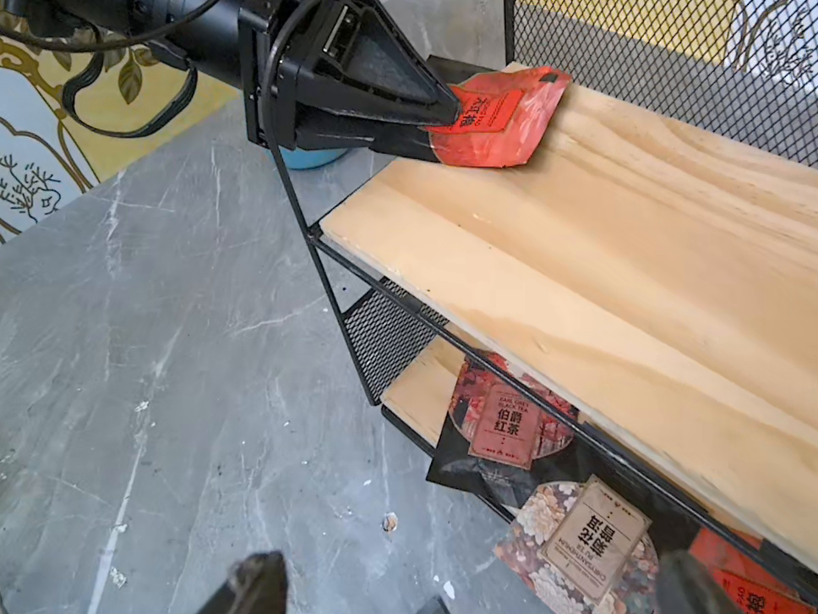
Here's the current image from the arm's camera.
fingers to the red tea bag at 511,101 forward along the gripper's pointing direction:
22 centimeters
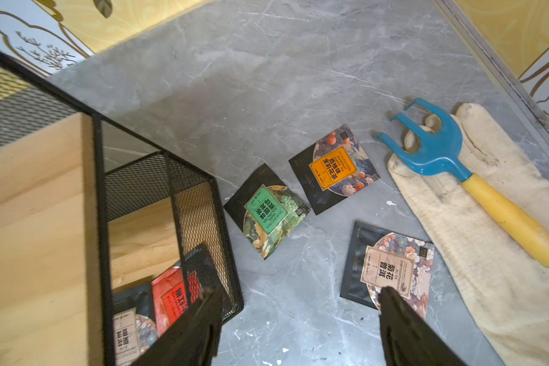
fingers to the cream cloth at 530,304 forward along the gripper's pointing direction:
8 centimeters
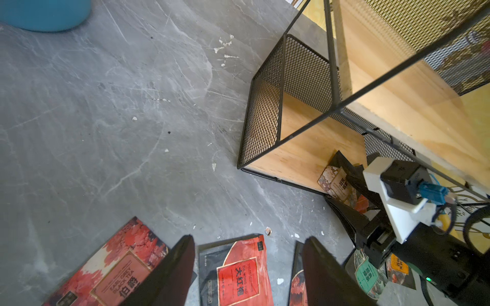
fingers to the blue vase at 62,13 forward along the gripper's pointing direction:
15 centimeters
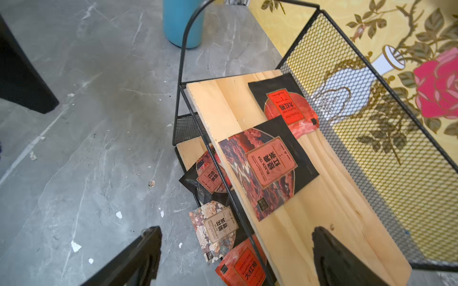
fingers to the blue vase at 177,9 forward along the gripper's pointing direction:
37 centimeters
